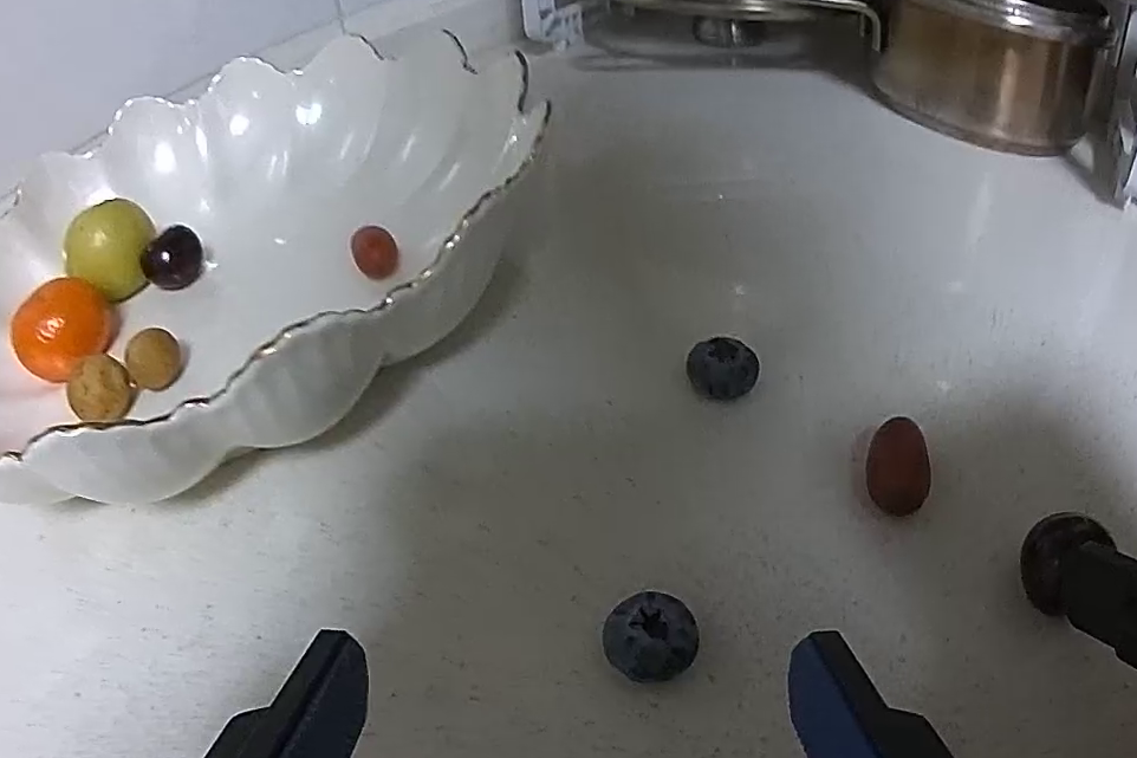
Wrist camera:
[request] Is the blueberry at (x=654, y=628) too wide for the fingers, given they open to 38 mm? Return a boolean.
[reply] False
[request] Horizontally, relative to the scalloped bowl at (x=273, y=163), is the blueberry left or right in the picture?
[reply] right
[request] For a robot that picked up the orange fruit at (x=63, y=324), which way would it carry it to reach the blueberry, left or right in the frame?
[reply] right
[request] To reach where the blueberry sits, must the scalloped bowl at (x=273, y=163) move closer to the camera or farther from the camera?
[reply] closer
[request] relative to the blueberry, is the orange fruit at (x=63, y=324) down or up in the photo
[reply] up
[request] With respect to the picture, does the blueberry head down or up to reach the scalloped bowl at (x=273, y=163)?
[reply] up
